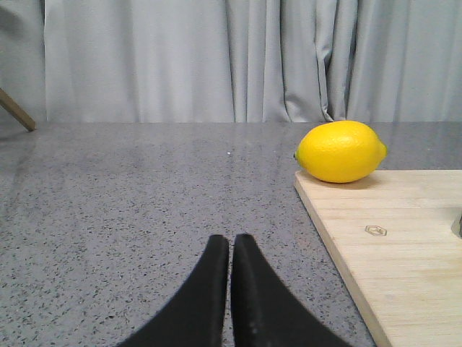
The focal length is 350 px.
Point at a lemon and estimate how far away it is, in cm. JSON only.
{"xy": [341, 151], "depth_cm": 35.8}
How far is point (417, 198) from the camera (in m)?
0.360
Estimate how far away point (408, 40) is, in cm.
72.6
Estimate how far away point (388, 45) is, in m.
0.725
